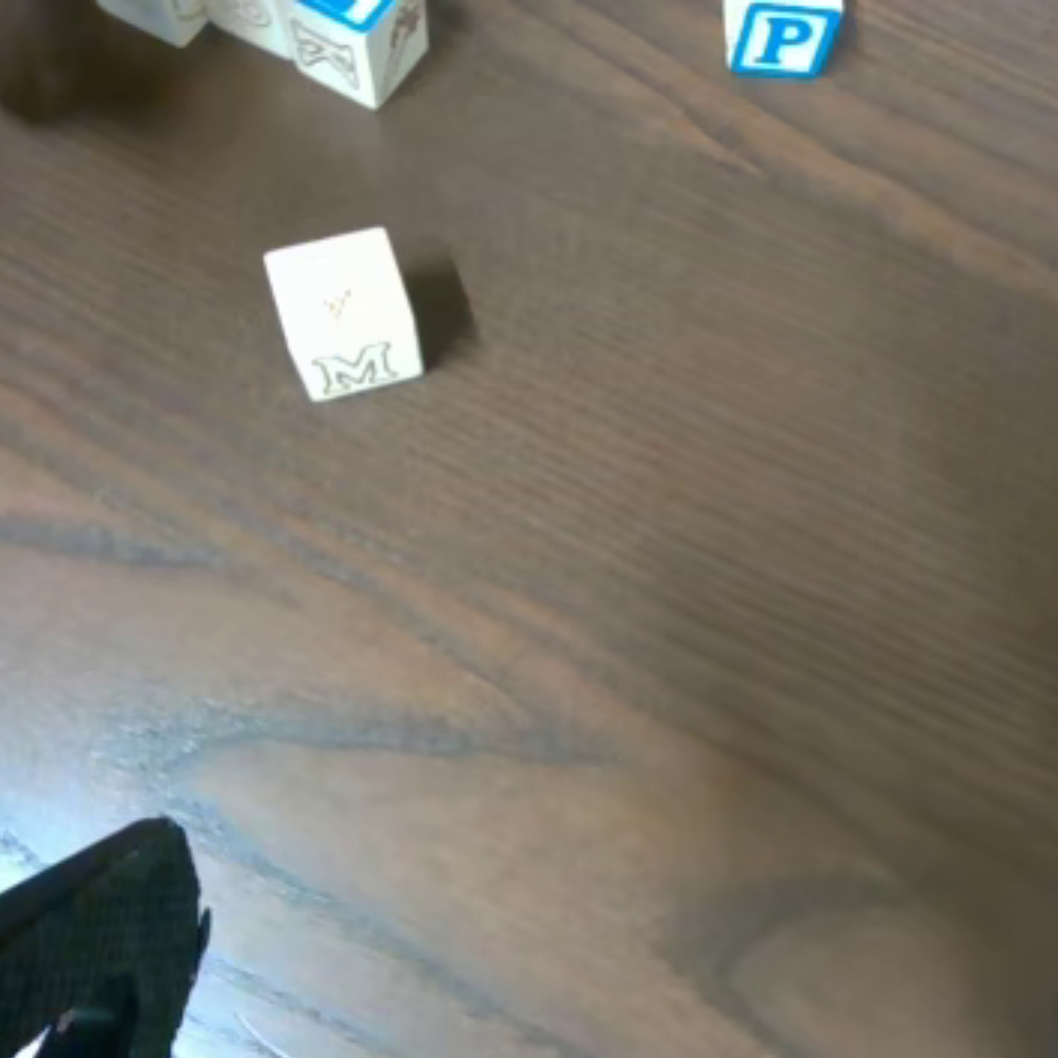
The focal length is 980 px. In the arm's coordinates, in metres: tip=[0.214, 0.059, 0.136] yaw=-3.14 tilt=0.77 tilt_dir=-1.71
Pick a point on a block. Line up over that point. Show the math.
Block: pixel (337, 280)
Spot straight below the gripper: (573, 882)
Offset right in the picture ≈ -0.065 m
Offset up in the picture ≈ 0.139 m
Picture right, in the arm's axes = (cos(yaw), sin(yaw)) = (cos(-3.14), sin(-3.14)) = (-1.000, -0.002)
Picture up, in the arm's axes = (-sin(yaw), cos(yaw)) = (0.002, -1.000)
Move = offset right · picture right + offset up · picture up = -0.065 · (-1.000, -0.002) + 0.139 · (0.002, -1.000) = (0.065, -0.139) m
Goal = tip + move = (0.214, 0.059) + (0.065, -0.139) = (0.279, -0.080) m
Length of the move = √(0.065² + (-0.139)²) = 0.153 m
Already lined up (within 0.02 m)? 0.153 ≥ 0.02, so no
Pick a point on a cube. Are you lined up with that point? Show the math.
Cube: pixel (361, 46)
Spot straight below the gripper: (573, 882)
Offset right in the picture ≈ -0.068 m
Offset up in the picture ≈ 0.215 m
Picture right, in the arm's axes = (cos(yaw), sin(yaw)) = (cos(-3.14), sin(-3.14)) = (-1.000, -0.002)
Picture up, in the arm's axes = (-sin(yaw), cos(yaw)) = (0.002, -1.000)
Move = offset right · picture right + offset up · picture up = -0.068 · (-1.000, -0.002) + 0.215 · (0.002, -1.000) = (0.068, -0.215) m
Goal = tip + move = (0.214, 0.059) + (0.068, -0.215) = (0.282, -0.156) m
Length of the move = √(0.068² + (-0.215)²) = 0.225 m
Lined up (within 0.02 m)? 0.225 ≥ 0.02, so no
